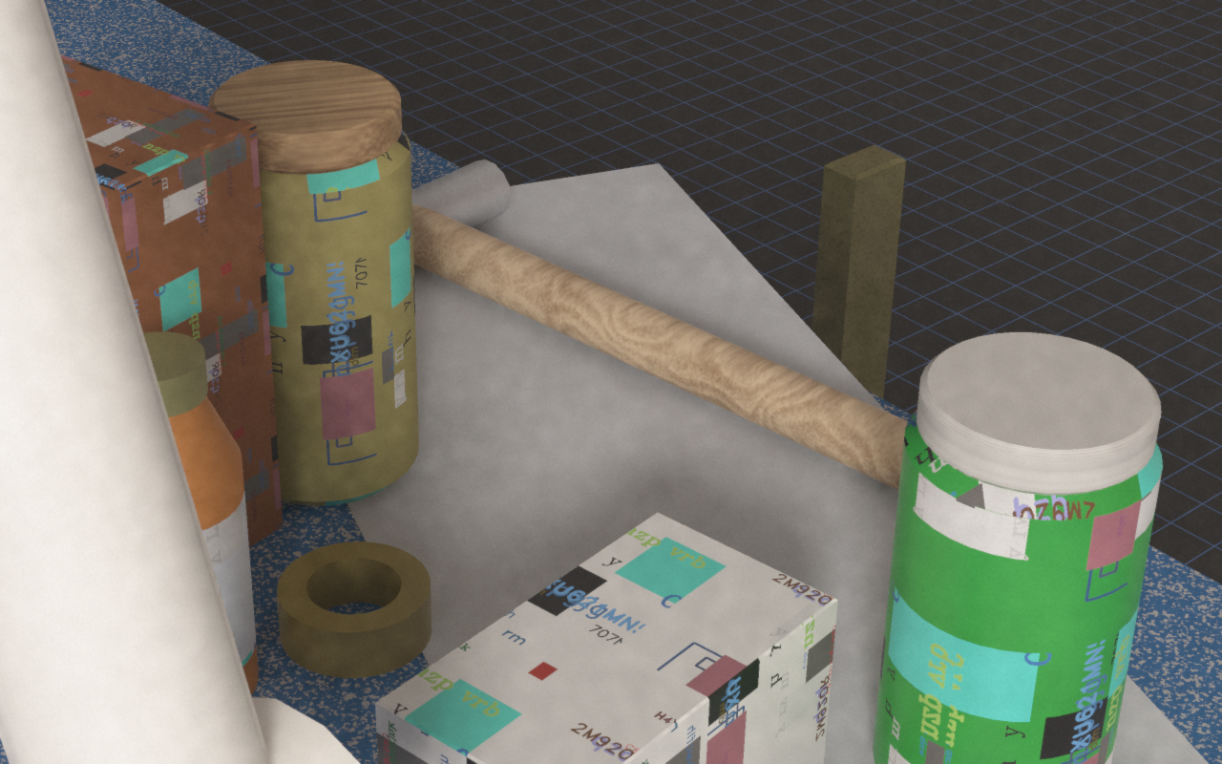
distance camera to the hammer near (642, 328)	91.9 cm
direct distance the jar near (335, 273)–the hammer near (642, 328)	16.7 cm
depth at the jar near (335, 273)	79.2 cm
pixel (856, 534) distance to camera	83.9 cm
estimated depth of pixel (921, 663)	67.7 cm
